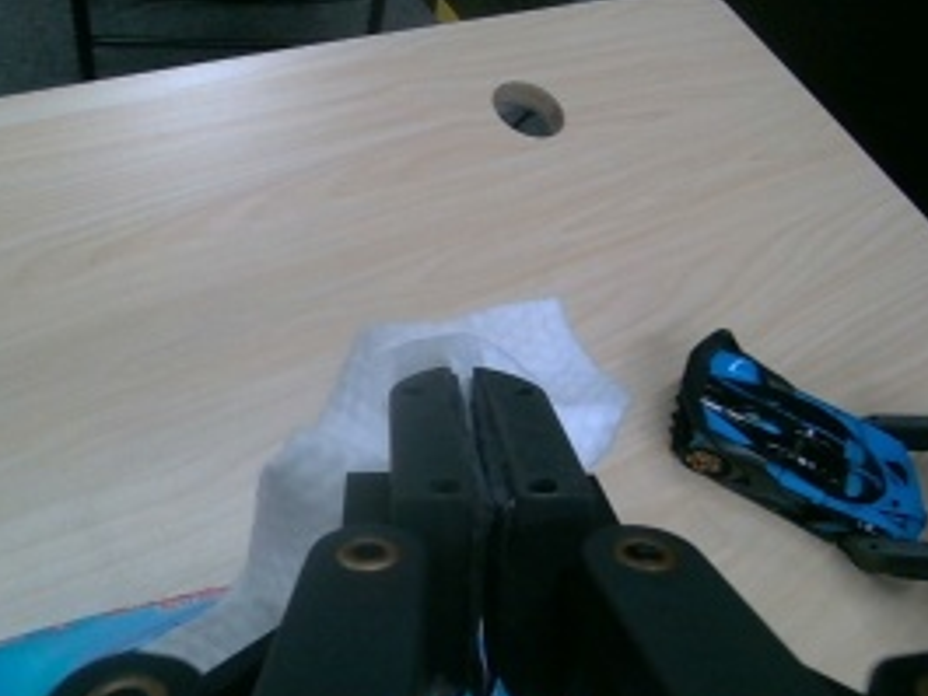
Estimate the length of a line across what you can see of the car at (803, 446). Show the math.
Physical span ≈ 6.0 cm
Edge pixels: (767, 504), (829, 407)
Span in pixels = √((829 − 767)² + (504 − 407)²) = 115 px
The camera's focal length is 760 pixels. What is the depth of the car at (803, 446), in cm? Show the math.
Depth = focal length × physical span / span in pixels = 760 × 6.0 / 115 = 39.7 cm
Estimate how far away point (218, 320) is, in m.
0.36
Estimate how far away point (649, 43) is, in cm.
55.1
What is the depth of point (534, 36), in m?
0.52
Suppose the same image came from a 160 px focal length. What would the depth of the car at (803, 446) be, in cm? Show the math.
Depth = focal length × physical span / span in pixels = 160 × 6.0 / 115 = 8.3 cm
